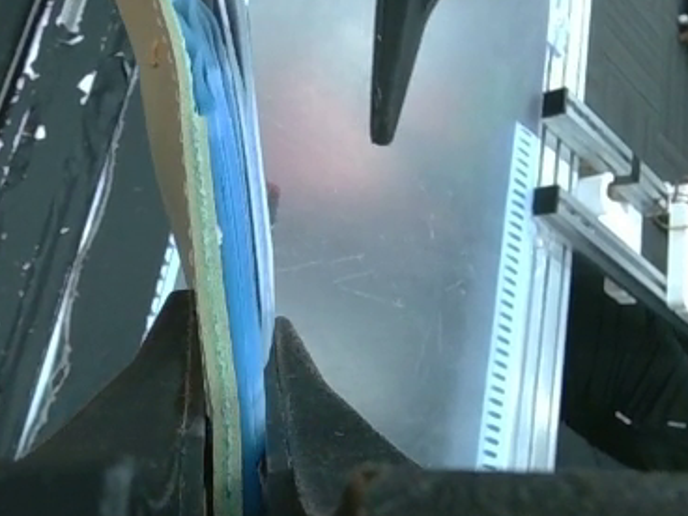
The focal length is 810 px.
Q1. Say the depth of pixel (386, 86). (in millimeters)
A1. about 141mm

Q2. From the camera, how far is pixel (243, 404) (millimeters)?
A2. about 101mm

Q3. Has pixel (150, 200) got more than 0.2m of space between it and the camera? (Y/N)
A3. Y

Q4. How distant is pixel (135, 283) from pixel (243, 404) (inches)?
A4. about 14.4in

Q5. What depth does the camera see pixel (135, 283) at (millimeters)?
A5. about 452mm

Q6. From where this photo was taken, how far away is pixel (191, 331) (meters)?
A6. about 0.121m

